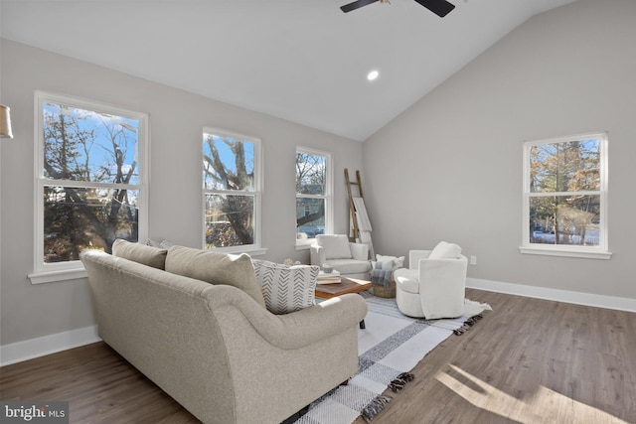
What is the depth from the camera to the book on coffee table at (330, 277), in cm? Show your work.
Opposite edges: (316, 278), (340, 276)
True size across the line of sight ≈ 24.1 cm
Size in the image = √((340 - 316)² + (278 - 276)²) = 24 px
Focal length ≈ 330 px
Depth = focal length · true size / size in the image = 330 · 24.1 / 24 = 331.4 cm
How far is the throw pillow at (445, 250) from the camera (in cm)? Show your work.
Opposite edges: (430, 253), (461, 253)
True size across the line of sight ≈ 35.4 cm
Size in the image = 461 - 430 = 31 px
Depth = focal length · true size / size in the image = 330 · 35.4 / 31 = 376.8 cm
